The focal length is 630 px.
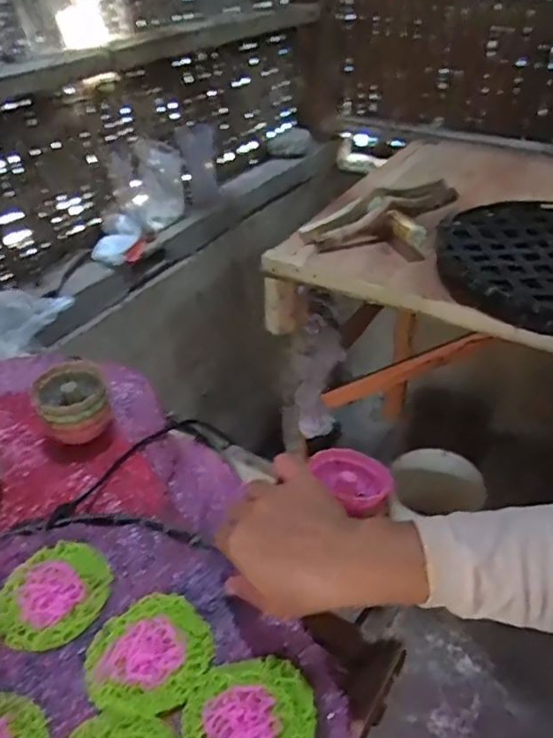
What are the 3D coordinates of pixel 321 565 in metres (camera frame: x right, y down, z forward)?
(0.027, 0.113, 0.362)

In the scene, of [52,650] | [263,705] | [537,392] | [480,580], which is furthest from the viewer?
[537,392]

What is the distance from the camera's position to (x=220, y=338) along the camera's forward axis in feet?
5.036

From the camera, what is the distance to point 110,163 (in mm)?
1237

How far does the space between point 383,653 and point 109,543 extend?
0.219 metres

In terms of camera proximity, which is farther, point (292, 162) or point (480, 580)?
point (292, 162)

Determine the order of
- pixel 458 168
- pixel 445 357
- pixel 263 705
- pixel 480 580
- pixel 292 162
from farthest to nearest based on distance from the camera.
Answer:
pixel 292 162
pixel 458 168
pixel 445 357
pixel 263 705
pixel 480 580

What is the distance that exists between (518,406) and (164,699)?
185.8 centimetres

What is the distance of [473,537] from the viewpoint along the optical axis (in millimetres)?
351

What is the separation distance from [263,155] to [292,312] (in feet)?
2.203

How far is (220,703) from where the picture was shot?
0.386 m

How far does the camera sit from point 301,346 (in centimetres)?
117.5

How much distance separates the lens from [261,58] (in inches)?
58.84

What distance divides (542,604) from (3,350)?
0.619 metres

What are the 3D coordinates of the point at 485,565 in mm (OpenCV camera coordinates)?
(115, 108, 340)

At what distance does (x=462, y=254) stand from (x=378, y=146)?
0.845 meters

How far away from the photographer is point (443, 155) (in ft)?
4.604

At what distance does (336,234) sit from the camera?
1019 millimetres

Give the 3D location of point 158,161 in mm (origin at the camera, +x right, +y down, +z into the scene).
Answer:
(-239, -423, 1285)

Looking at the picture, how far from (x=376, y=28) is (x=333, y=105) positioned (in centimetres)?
25.7

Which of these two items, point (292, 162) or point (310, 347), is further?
point (292, 162)

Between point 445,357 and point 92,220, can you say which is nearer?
point 445,357

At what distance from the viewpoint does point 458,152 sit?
1.400m
